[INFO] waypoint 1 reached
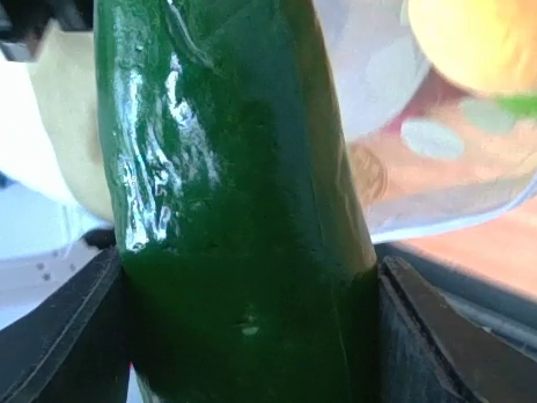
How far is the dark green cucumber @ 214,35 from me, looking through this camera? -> 11.1 centimeters
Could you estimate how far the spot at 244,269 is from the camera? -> 11.6 centimeters
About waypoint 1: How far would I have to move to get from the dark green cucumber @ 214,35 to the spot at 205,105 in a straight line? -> 1.1 centimeters
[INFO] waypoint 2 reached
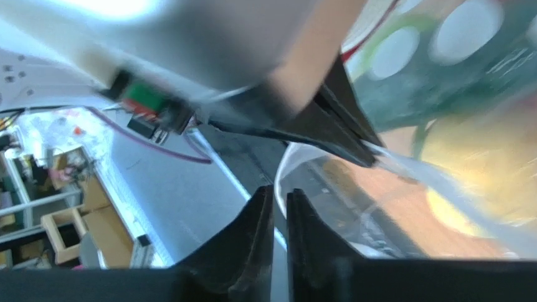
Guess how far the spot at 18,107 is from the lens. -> 39.4 centimeters
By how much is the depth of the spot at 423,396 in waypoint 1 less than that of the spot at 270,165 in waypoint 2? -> 47.6 centimeters
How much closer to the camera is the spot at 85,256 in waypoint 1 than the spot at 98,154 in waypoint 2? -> 51.3 centimeters
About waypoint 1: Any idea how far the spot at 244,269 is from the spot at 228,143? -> 2.0 centimeters
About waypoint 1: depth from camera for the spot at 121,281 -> 12.4 centimeters
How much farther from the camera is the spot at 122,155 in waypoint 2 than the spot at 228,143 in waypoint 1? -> 88.3 centimeters
